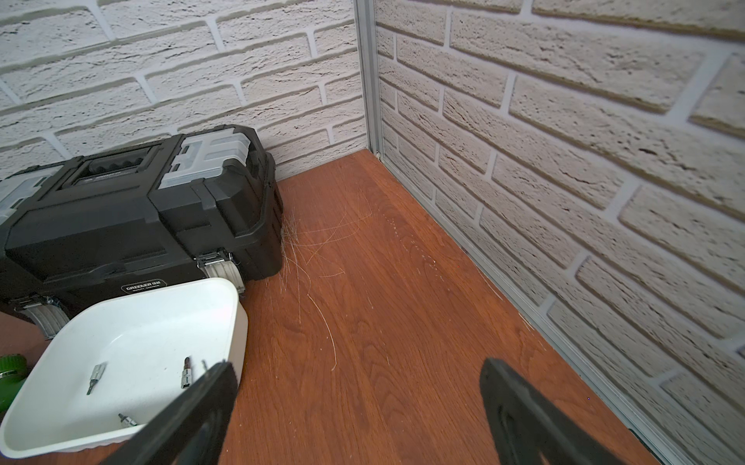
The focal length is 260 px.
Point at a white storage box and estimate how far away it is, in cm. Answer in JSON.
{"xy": [141, 331], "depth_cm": 38.8}
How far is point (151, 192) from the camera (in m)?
0.322
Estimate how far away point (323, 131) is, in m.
0.629
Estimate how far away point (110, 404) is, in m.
0.331
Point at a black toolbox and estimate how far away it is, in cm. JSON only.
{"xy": [159, 214], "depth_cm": 31.8}
